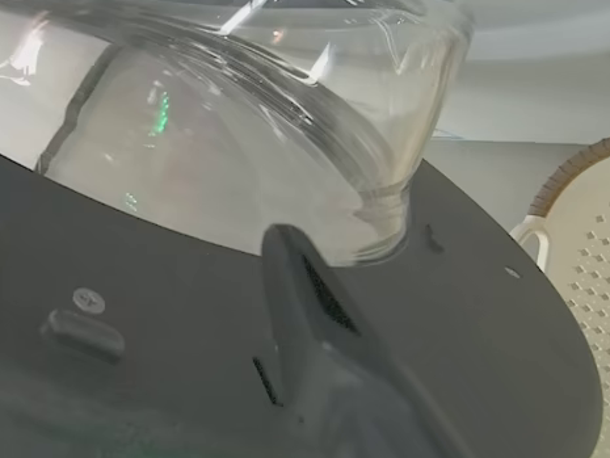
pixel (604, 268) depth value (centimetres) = 52.7
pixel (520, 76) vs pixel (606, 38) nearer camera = pixel (606, 38)
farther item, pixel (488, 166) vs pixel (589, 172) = pixel (488, 166)
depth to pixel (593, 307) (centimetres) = 52.7
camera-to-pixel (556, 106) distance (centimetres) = 54.9
